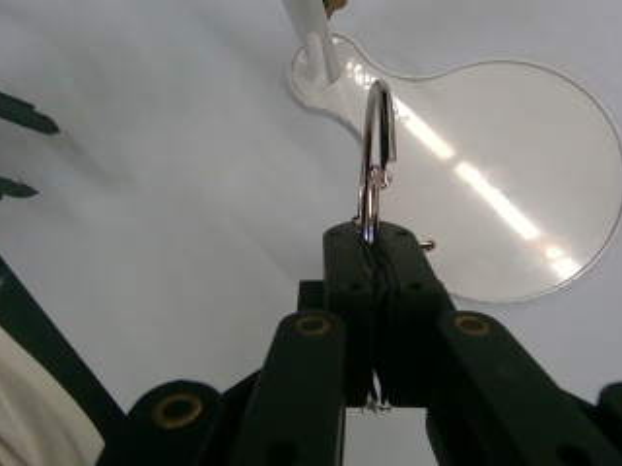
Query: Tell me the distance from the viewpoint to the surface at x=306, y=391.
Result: approx. 0.059 m
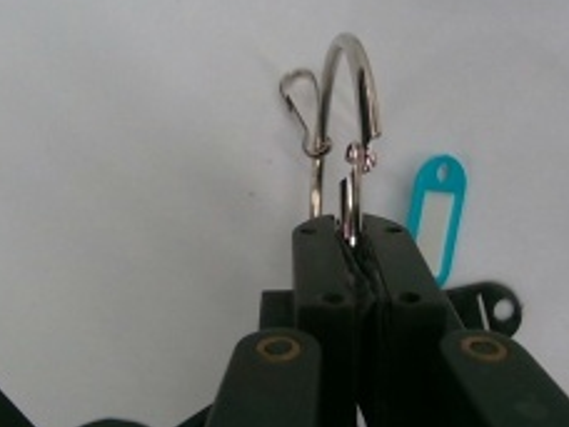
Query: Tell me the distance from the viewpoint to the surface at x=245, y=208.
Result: approx. 0.203 m
